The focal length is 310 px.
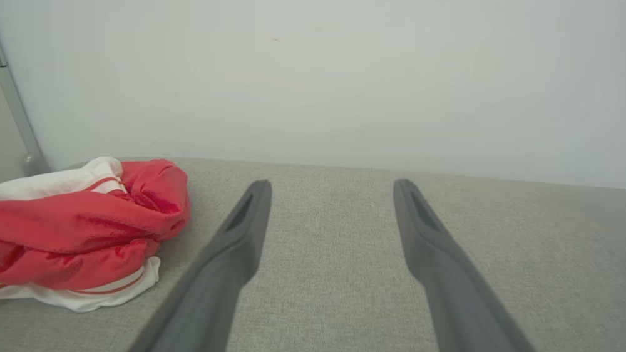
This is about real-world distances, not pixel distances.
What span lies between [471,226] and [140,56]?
25.99 inches

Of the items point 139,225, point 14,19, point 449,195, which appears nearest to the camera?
point 139,225

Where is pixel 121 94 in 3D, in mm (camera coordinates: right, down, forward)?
(-397, -170, 661)

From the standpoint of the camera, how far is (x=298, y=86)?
61.8 centimetres

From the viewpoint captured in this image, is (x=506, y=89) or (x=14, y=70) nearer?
(x=506, y=89)

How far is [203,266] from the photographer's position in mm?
75

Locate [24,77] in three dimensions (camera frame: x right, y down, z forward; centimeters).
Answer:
(-60.4, -20.6, 66.2)

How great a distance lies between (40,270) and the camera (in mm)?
223

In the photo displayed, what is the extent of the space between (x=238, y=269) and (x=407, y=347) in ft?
0.624

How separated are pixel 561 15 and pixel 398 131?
37.5cm

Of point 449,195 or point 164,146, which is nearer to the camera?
point 449,195

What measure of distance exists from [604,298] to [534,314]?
8.0 centimetres

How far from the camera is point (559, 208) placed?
373mm

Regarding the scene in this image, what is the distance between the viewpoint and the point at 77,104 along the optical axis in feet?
2.236

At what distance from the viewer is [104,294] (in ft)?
0.796

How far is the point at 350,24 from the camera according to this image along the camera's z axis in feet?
1.822

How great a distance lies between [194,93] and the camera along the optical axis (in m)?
0.645

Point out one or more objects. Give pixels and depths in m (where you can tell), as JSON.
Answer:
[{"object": "garment", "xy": [70, 228], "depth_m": 0.224}, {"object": "grey vertical strip", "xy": [1, 71]}]
